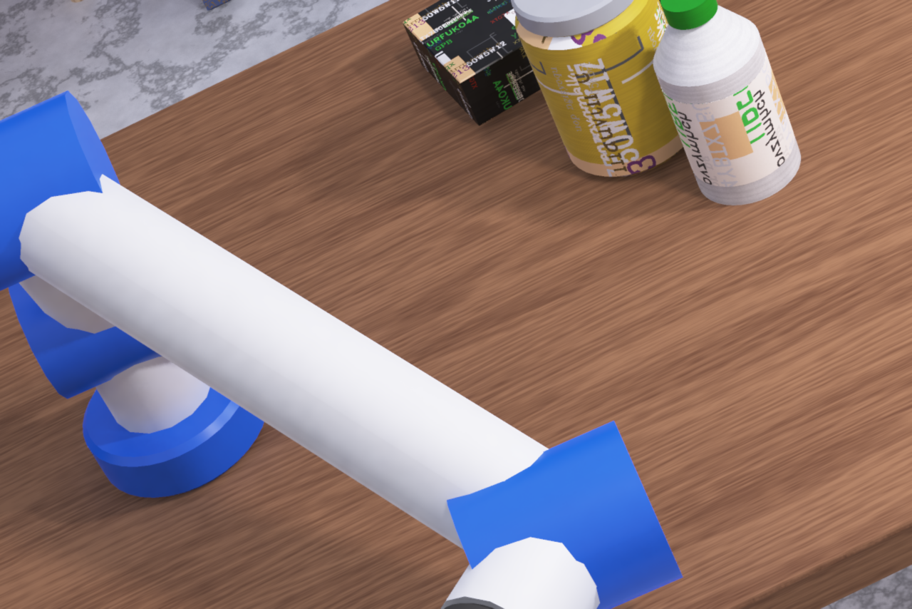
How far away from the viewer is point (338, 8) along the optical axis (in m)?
3.08

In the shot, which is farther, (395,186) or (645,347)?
(395,186)

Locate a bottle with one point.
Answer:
(724, 103)

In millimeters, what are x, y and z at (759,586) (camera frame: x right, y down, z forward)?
(154, 143, 1364)

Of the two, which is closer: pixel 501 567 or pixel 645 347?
pixel 501 567

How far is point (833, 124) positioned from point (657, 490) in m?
0.29

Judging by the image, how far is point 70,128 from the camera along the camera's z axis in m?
1.38

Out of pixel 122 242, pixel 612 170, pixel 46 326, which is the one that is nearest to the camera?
pixel 122 242

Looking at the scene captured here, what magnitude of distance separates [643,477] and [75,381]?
0.33m

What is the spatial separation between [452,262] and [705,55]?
0.22 metres

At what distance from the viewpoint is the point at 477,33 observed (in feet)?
5.68

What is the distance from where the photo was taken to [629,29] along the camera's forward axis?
61.66 inches

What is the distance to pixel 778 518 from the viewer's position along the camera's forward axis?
1.39 metres

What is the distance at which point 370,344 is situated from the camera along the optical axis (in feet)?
4.35

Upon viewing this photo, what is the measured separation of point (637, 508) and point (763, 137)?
37.3 cm

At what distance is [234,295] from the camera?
1336 millimetres

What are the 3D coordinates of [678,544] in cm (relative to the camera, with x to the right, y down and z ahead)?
(11.6, 12.5, 140.4)

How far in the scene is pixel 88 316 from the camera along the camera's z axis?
1480mm
